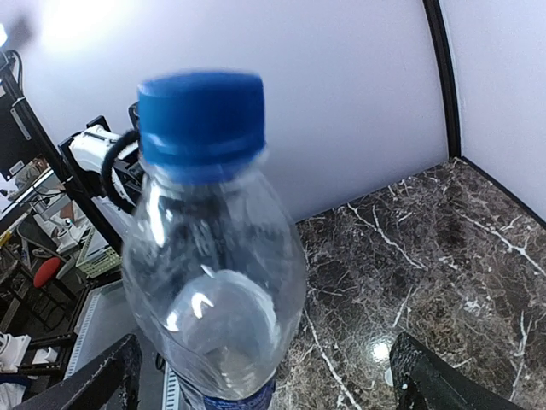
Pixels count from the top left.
Prompt: For the spot at (472, 181) and the spot at (147, 33), how much farther from the camera is the first?
[A] 4.2 centimeters
[B] 1.1 centimeters
[C] 2.2 centimeters
[D] 8.1 centimeters
Response: D

